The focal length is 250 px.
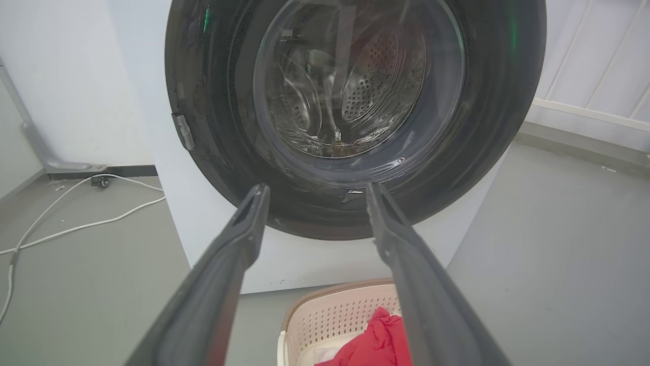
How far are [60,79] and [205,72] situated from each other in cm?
92.3

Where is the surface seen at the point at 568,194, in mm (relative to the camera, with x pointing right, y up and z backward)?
(1078, -87, -1046)

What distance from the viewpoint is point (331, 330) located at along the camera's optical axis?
0.52 m

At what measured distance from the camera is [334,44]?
1.198ft

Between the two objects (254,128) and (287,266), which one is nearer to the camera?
(254,128)

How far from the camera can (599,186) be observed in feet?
3.63

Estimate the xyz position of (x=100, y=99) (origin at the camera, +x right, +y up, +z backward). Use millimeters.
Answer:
(-801, 270, -860)

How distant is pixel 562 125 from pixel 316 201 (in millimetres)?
1900

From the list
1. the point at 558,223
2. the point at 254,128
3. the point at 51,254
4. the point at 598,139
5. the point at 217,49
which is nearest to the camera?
the point at 217,49

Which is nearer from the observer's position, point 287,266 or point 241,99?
point 241,99

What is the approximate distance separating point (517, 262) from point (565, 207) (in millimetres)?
472

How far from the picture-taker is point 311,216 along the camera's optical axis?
1.448 feet

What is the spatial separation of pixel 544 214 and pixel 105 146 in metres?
1.75

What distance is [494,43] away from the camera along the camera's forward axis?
0.32m

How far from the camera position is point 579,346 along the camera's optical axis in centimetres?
53.1

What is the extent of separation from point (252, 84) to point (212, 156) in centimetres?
11.6

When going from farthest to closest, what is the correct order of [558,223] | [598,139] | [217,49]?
[598,139], [558,223], [217,49]

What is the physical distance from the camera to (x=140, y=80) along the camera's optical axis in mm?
309

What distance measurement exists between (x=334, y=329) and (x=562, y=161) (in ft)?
5.13

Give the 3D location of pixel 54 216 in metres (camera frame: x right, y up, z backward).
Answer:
(-0.953, -0.146, -0.832)

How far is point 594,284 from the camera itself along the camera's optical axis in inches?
26.51

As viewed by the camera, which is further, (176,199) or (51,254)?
(51,254)

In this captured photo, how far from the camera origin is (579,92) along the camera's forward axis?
1.36 meters
